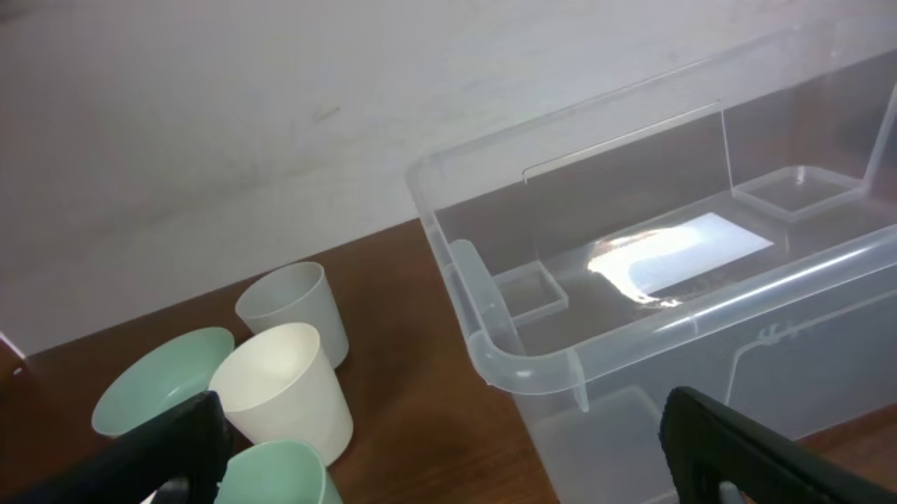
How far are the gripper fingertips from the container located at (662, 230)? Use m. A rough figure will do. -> 0.39
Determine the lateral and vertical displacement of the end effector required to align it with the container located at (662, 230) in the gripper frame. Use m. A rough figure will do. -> 0.20 right, then 0.10 down
